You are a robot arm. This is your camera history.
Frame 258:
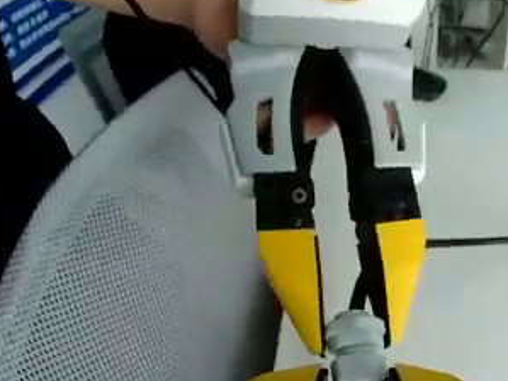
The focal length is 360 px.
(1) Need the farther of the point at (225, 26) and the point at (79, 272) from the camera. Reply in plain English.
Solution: The point at (79, 272) is more distant.
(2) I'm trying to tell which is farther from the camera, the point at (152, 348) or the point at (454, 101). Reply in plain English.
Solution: The farther one is the point at (454, 101).
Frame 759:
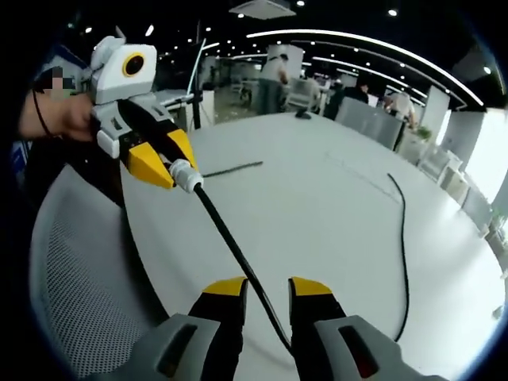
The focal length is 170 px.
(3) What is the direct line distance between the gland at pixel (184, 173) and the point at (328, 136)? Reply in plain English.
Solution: Estimated: 73.9 cm.
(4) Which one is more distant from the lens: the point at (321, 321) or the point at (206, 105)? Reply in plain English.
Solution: The point at (206, 105), by depth.
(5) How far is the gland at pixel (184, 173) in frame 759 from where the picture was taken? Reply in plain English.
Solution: Depth: 12.3 cm.
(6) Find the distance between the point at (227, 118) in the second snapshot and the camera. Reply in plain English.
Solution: Roughly 299.8 cm.
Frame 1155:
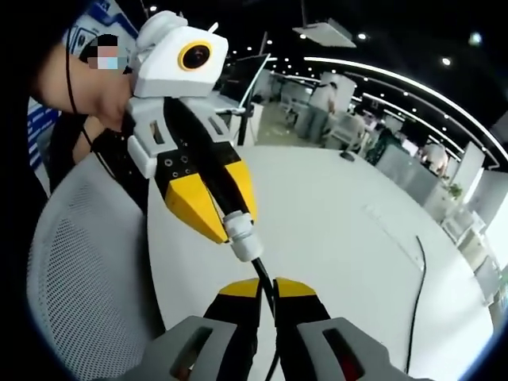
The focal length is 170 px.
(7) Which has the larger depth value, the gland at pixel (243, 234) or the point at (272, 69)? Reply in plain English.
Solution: The point at (272, 69), I'd say.
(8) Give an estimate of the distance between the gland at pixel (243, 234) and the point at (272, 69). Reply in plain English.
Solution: Roughly 592.5 cm in a straight line.
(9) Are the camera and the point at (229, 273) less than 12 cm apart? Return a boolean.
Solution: false
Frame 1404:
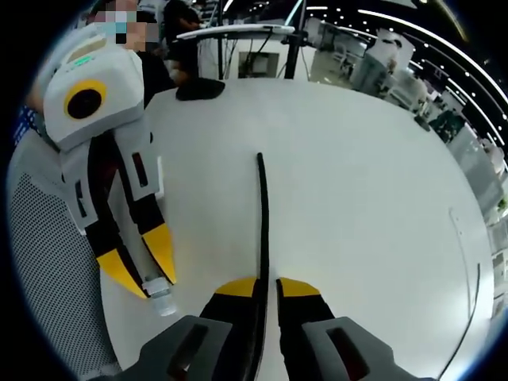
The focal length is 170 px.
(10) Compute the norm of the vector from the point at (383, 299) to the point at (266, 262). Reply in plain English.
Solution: About 12.9 cm apart.
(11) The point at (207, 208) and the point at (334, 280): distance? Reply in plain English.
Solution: About 13.2 cm apart.
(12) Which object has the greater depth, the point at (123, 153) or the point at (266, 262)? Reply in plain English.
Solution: The farther one is the point at (266, 262).
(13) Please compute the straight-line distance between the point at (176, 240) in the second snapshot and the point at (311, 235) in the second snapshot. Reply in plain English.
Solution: Estimated: 23.0 cm.
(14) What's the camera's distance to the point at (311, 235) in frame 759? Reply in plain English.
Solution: Somewhere near 28.2 cm.
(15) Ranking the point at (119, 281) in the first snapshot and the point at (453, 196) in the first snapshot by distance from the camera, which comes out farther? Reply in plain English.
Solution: The point at (453, 196) in the first snapshot is the farther one.
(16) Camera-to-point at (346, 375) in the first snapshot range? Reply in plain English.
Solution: 10.4 cm, roughly.
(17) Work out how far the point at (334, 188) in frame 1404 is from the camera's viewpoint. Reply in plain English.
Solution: Somewhere near 17.7 cm.
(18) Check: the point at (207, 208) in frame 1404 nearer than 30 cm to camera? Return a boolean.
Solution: true
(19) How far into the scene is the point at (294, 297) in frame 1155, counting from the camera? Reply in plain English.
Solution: About 7.5 cm.
